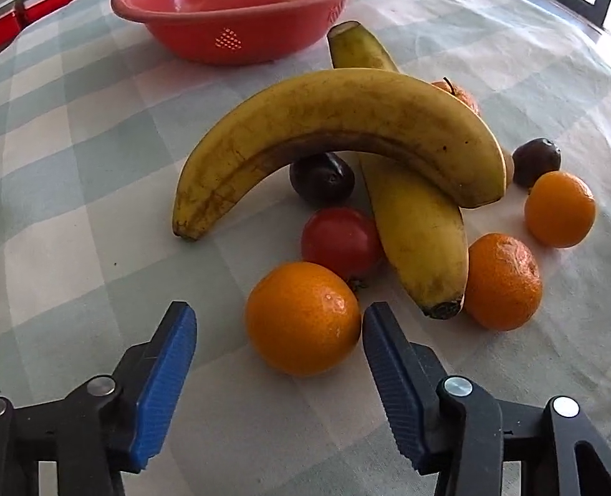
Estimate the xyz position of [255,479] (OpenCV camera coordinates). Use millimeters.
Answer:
(-16, 82, 118)

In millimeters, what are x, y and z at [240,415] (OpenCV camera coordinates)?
(-23, 62, 131)

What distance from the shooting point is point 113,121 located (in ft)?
0.704

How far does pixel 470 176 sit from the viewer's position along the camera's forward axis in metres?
0.126

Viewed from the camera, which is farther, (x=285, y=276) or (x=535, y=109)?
(x=535, y=109)

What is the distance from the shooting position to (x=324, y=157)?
0.163 m

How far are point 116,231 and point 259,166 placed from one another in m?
0.079

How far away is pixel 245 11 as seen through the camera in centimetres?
17.7

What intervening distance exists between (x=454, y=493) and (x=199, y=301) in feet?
0.413

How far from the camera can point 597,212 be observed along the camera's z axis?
0.572ft

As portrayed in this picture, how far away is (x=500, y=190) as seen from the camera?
12.7 centimetres

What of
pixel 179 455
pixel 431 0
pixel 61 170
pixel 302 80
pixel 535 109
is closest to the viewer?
pixel 179 455

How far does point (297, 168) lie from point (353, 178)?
26 millimetres

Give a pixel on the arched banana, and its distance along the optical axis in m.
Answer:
[340,131], 0.141 m

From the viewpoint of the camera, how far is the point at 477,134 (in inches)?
4.83

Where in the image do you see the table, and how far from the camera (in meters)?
(40, 164), 0.195 meters

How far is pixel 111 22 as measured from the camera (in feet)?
0.987

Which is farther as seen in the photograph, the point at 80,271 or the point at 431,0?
the point at 431,0

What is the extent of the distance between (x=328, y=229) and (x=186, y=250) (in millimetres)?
67
